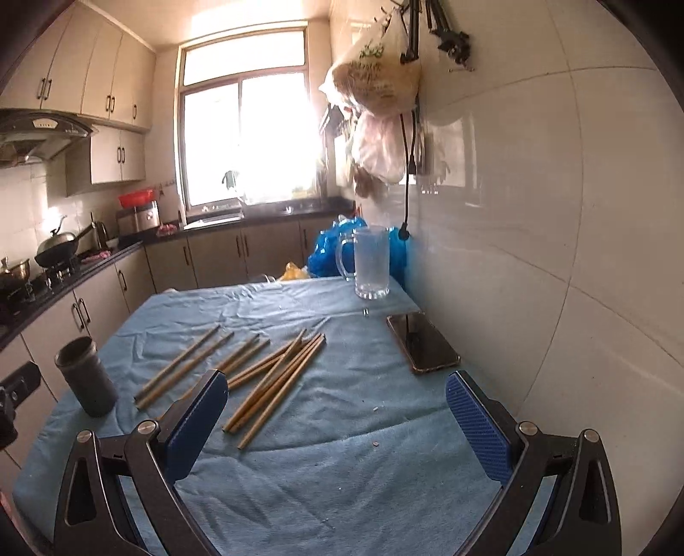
In this photo, of the spot at pixel 430,235 and the spot at pixel 390,322, the one closer to the camera is the spot at pixel 390,322.
The front-to-back separation from the spot at pixel 276,428 back to the spot at pixel 343,83 is 249 millimeters.
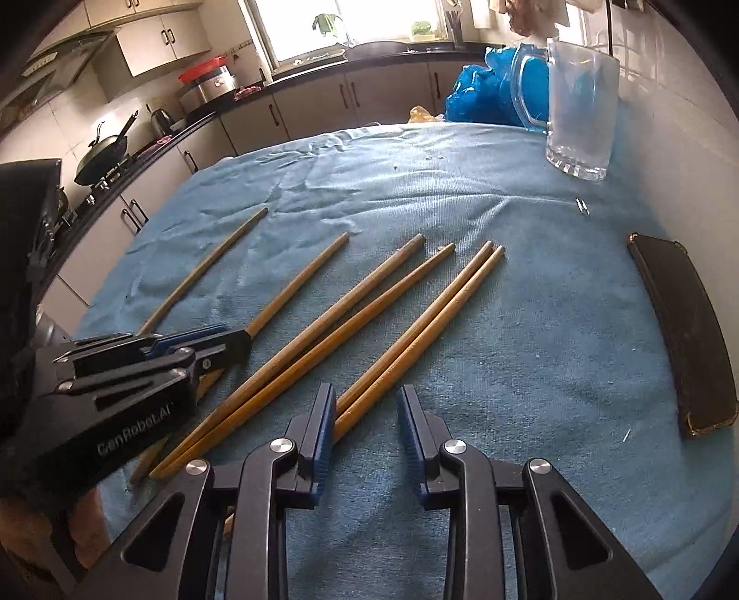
In this photo, of the spot at pixel 430,190 and the spot at pixel 452,505, the one closer to the camera is the spot at pixel 452,505.
The front-to-back separation from the spot at pixel 372,540 back to the spot at pixel 453,284 is 62 millimeters.
